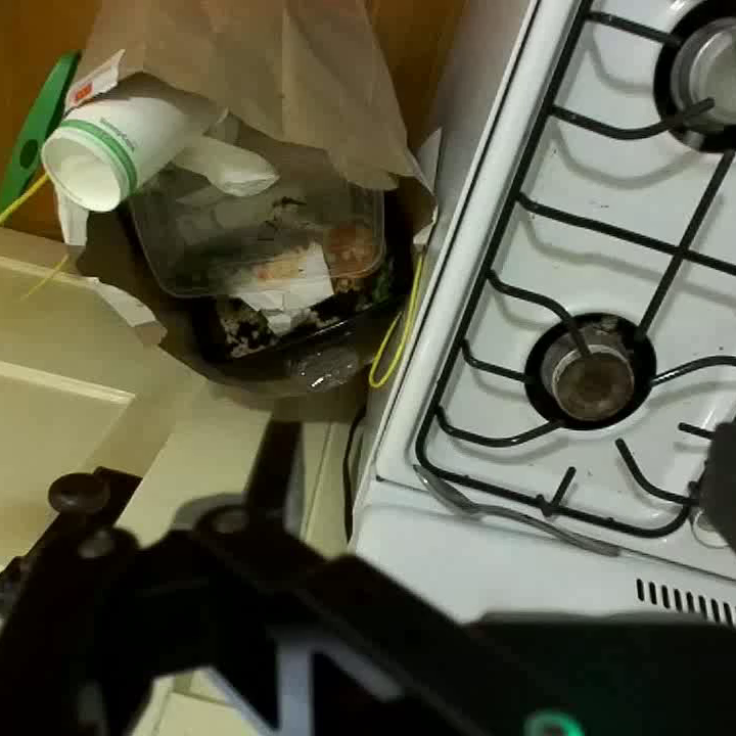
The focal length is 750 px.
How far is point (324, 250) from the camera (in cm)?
74.3
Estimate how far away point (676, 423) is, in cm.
59.7
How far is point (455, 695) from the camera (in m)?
0.073
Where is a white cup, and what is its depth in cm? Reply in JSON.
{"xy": [122, 136], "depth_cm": 52.5}
